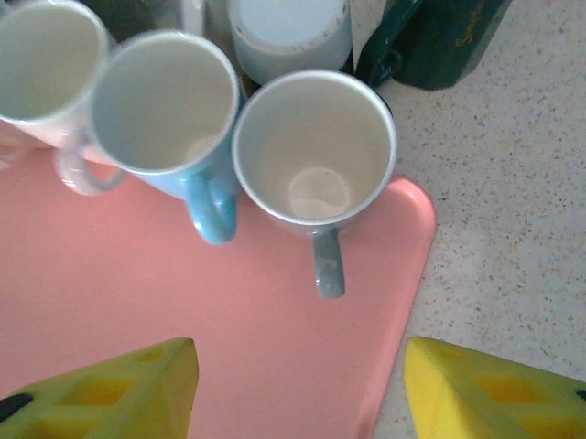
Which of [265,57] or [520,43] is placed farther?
[520,43]

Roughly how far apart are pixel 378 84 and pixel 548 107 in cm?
13.4

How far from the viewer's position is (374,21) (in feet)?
1.007

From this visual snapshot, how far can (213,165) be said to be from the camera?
0.191 meters

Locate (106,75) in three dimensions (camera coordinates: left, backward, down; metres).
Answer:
(0.103, -0.195, -0.081)

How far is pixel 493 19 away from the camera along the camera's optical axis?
0.226m

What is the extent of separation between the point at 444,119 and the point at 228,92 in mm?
175

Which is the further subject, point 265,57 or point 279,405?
point 279,405

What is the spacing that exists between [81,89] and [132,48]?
0.052 metres

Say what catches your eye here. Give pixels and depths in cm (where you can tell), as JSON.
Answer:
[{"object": "grey mug", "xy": [314, 151]}, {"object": "pink tray", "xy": [229, 338], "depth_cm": 25.9}]

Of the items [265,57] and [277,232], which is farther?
[277,232]

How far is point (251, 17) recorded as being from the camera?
0.199 m

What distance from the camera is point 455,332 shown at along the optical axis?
9.79 inches

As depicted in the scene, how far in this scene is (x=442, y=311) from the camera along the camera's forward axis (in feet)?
0.828

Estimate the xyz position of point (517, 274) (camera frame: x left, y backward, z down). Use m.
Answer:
(-0.159, -0.253, 0.037)

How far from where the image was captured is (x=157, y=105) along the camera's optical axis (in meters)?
0.218

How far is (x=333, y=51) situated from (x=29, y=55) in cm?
18.8

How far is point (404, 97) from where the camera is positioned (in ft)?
0.950
